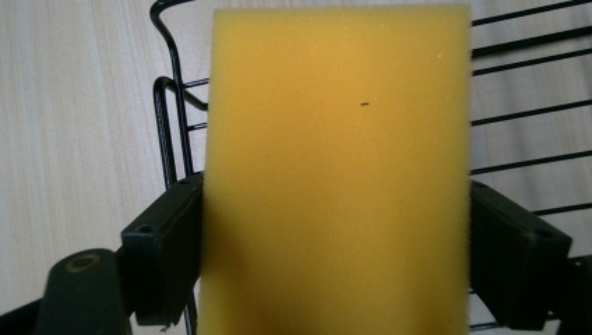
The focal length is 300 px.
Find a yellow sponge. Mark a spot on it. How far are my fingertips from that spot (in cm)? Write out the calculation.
Where the fingertips would meet: pixel (319, 190), depth ~ 11.2 cm
Yellow sponge: pixel (335, 219), depth ~ 7.9 cm
Forward = object depth - fingertip depth = 7.9 - 11.2 = -3.3 cm
Right of the fingertips ~ 0.2 cm
Down from the fingertips ~ 0.5 cm
Straight-line distance = sqrt(forward**2 + right**2 + down**2) = sqrt((-3.3)**2 + 0.2**2 + 0.5**2) = 3.3 cm
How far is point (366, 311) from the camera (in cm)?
7.7
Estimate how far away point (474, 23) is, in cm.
14.1
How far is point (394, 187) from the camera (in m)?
0.078
